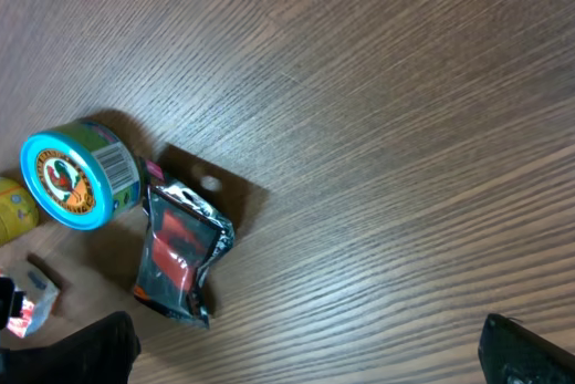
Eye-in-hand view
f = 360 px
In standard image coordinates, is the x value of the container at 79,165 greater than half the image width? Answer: No.
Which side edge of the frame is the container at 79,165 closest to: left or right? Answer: Left.
